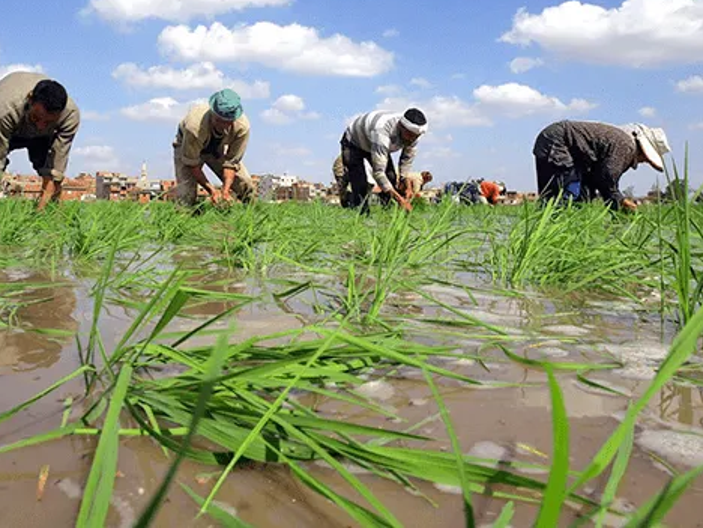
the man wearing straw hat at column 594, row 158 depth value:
4.8 meters.
